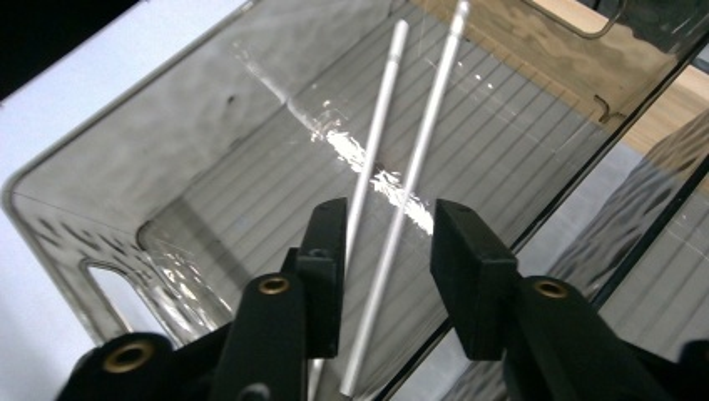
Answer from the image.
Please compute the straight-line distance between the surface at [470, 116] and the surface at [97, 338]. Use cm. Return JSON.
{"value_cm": 20.7}
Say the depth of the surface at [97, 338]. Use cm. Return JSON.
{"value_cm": 12.0}
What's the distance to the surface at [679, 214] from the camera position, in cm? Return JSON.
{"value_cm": 19.0}
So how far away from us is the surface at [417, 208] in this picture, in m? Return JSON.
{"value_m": 0.202}
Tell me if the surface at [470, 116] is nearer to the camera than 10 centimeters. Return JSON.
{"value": false}
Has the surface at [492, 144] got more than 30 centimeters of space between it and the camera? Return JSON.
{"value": false}
